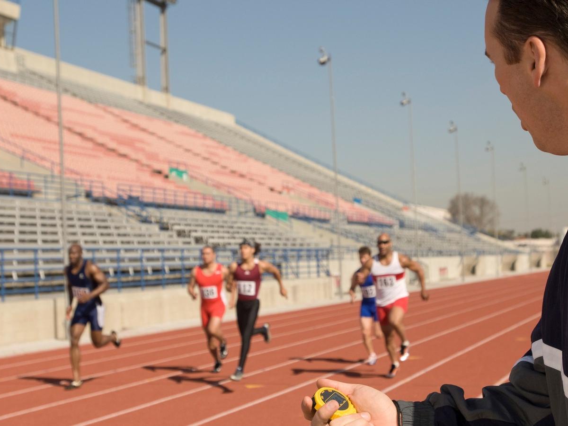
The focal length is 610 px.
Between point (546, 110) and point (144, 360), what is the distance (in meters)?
10.6

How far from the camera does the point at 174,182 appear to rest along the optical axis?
1206 inches

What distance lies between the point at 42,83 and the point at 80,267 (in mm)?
32336

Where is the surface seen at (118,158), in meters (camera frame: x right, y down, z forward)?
(-8.08, -2.65, 29.92)

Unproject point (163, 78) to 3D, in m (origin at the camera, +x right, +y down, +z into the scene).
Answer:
(-9.95, -11.12, 50.50)

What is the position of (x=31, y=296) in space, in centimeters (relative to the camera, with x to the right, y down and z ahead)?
(-591, 196, 1436)

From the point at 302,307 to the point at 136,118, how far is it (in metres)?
25.1

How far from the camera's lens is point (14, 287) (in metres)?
14.6

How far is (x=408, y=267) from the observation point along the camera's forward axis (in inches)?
377

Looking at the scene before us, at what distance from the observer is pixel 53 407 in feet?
25.5

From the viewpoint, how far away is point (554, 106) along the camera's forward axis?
1016mm

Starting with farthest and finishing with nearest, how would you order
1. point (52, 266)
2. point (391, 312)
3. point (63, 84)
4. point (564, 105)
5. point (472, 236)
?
point (472, 236), point (63, 84), point (52, 266), point (391, 312), point (564, 105)

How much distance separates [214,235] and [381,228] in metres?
19.8

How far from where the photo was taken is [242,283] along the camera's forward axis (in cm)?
959

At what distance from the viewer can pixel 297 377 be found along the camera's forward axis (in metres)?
9.06

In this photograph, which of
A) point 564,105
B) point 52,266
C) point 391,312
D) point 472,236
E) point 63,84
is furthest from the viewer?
point 472,236

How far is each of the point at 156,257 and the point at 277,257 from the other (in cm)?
547

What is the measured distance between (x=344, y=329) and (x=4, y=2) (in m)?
36.1

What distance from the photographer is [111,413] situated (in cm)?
727

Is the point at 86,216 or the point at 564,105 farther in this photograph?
the point at 86,216

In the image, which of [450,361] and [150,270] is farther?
[150,270]

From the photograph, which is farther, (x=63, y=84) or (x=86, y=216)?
(x=63, y=84)

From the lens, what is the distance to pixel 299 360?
10544 millimetres
